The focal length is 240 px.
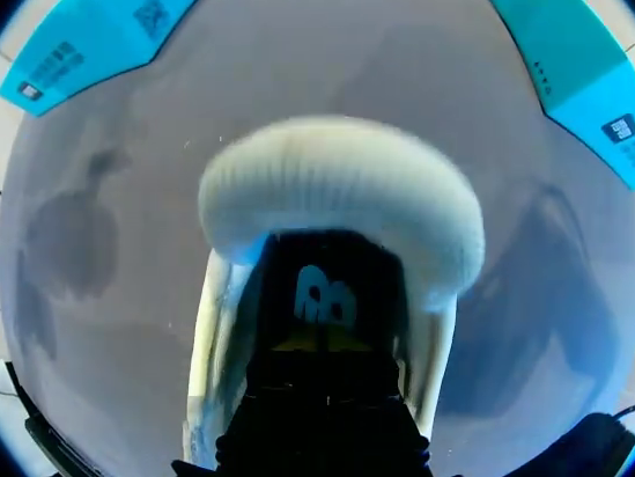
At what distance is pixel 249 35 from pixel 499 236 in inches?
10.26

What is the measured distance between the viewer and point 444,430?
0.433ft

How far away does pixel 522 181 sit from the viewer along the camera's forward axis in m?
0.142

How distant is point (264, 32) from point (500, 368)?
0.344m

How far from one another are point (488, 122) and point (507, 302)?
143mm

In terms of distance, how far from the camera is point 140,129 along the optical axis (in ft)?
0.489

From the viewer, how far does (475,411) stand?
5.21 inches

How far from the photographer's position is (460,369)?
13.5 centimetres

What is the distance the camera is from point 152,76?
152 mm

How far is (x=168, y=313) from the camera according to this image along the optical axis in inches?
5.55

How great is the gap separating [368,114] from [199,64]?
0.151 metres

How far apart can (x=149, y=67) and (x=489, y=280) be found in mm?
351

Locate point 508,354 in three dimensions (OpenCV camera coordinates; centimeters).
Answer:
(15.3, 9.5, 13.4)

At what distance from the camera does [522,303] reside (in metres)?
0.137

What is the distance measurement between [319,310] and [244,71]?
0.578ft

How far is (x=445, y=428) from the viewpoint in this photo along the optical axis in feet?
0.434

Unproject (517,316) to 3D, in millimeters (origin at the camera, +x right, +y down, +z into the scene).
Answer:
(156, 62, 136)

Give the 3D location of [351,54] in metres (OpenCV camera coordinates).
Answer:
(0.025, -0.142, 0.149)
